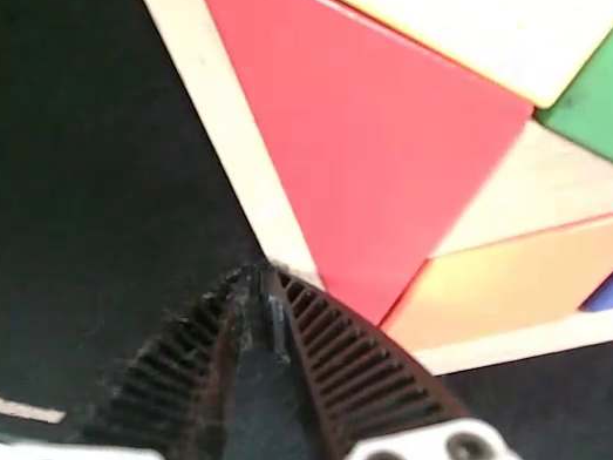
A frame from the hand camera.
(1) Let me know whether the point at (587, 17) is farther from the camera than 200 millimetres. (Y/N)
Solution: N
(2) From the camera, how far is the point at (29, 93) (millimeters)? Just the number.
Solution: 106
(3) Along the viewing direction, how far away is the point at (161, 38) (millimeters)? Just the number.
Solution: 99
